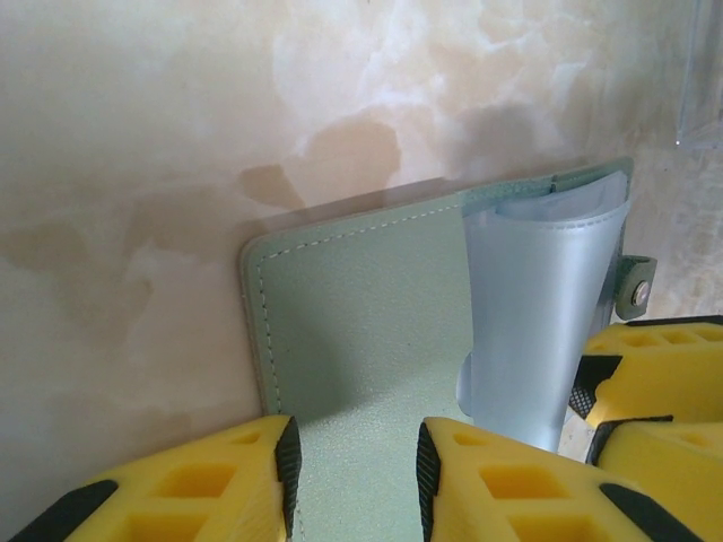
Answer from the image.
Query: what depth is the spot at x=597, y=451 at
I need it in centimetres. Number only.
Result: 10.8
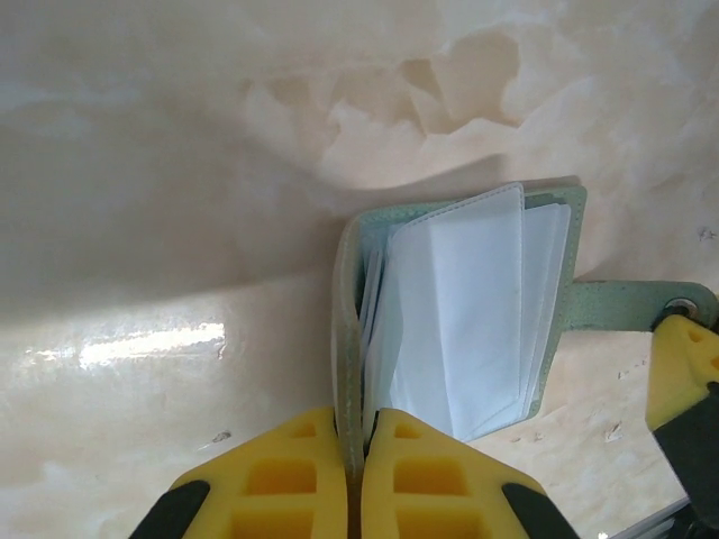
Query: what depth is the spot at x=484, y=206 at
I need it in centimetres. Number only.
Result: 14.0
